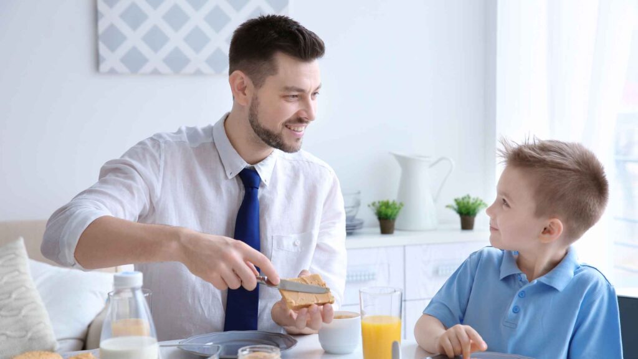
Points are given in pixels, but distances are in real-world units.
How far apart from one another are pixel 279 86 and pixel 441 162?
6.32 ft

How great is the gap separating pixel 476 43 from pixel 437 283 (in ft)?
4.36

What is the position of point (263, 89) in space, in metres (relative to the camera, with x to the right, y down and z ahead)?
(-0.16, -0.26, 2.10)

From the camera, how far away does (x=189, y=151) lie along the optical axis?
2.10 metres

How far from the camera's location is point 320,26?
3.56 m

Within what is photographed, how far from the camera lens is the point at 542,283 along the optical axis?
1682 millimetres

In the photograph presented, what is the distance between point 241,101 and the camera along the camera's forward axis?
7.06 feet

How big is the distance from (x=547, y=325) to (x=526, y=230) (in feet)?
0.79

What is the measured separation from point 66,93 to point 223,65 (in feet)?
2.35

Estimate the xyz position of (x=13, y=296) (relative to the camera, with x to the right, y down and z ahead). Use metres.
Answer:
(-1.01, 0.39, 2.38)

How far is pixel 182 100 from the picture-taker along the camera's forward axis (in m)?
3.35

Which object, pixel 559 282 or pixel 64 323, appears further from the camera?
pixel 64 323

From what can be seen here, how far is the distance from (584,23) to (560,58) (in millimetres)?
188

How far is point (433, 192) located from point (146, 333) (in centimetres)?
277

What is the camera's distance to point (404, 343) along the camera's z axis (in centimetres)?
170

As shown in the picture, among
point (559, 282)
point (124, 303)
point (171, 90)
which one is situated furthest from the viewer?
point (171, 90)

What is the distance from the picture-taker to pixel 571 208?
1752 millimetres

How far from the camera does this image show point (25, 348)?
219 cm

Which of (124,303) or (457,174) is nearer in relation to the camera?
(124,303)

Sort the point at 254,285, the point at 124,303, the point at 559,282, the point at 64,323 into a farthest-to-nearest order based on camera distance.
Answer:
the point at 64,323 > the point at 559,282 > the point at 254,285 > the point at 124,303

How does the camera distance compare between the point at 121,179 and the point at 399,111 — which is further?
the point at 399,111

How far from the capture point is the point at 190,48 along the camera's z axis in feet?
10.9

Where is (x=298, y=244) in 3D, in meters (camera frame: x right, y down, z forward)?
(-0.06, 0.19, 2.11)
